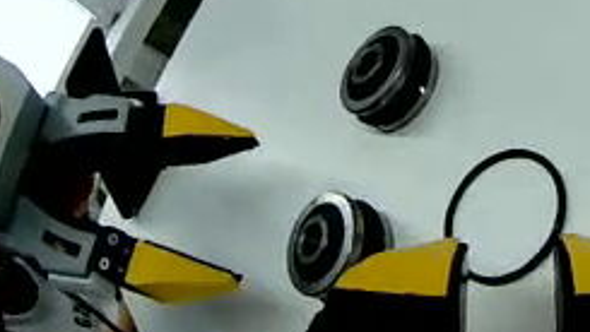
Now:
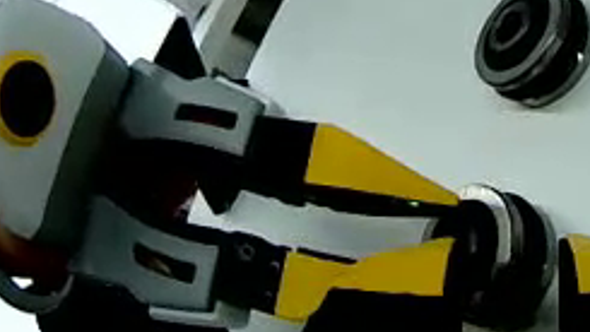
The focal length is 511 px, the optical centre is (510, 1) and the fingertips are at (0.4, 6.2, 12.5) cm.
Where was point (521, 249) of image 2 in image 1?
[360, 245]
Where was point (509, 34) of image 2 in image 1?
[366, 70]
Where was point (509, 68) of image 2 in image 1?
[364, 98]
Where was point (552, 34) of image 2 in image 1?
[398, 71]
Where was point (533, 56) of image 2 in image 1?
[382, 89]
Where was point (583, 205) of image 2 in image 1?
[413, 214]
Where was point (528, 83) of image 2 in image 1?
[379, 111]
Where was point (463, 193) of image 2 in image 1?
[320, 198]
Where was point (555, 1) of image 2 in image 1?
[403, 44]
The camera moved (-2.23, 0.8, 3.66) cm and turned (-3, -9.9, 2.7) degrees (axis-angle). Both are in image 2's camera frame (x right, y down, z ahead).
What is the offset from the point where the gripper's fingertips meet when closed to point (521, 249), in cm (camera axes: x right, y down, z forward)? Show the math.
Same point in image 1: (360, 245)
Lens distortion: too large to triangulate
Estimated depth: about 12.4 cm
Right of the camera: about 0.3 cm
Down from the camera: about 6.6 cm
From the fingertips = (right, down, depth) - fingertips = (0.3, 6.6, 12.4) - (0.4, 6.2, 12.5) = (-0.1, 0.4, -0.1) cm
Between the fingers? yes
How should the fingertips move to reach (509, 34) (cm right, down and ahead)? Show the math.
Same point in image 1: (366, 70)
Lens distortion: too large to triangulate
Estimated depth: about 17.8 cm
Right of the camera = (x - centre x) * depth / focal length = (509 - 510) * 17.8 / 511 = 0.0 cm
Down from the camera = (y - centre y) * depth / focal length = (34 - 1) * 17.8 / 511 = 1.1 cm
From the fingertips = (right, down, depth) - fingertips = (0.0, 1.1, 17.8) - (0.4, 6.2, 12.5) = (-0.4, -5.1, 5.3) cm
Between the fingers? no
